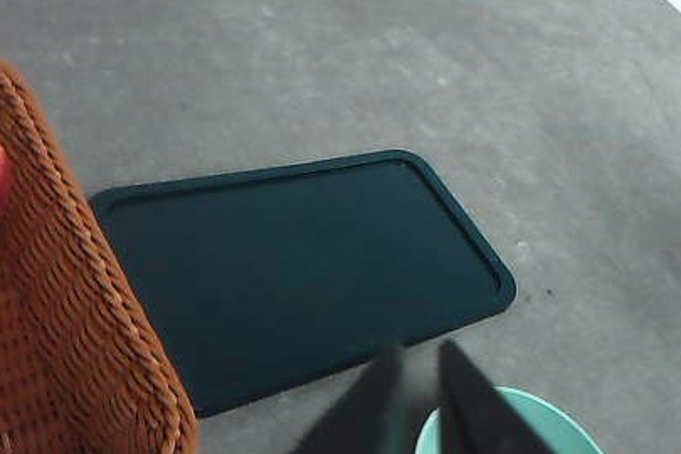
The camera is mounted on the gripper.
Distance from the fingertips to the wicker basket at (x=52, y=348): 318 millimeters.
